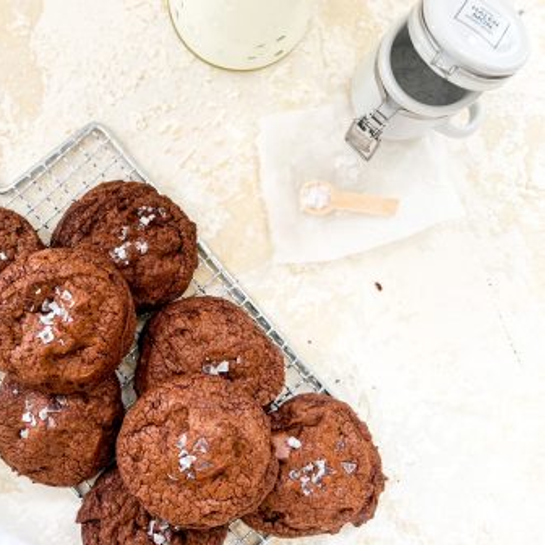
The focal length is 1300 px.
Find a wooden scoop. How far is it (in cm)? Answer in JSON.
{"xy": [343, 201], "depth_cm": 69.8}
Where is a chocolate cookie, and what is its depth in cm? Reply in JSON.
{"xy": [197, 451], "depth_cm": 61.1}
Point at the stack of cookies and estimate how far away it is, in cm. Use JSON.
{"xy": [177, 383], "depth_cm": 63.0}
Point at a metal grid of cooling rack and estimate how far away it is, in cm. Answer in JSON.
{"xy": [210, 279], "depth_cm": 71.1}
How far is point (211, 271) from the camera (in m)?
0.711
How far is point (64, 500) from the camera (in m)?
0.712
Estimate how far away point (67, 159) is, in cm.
71.5
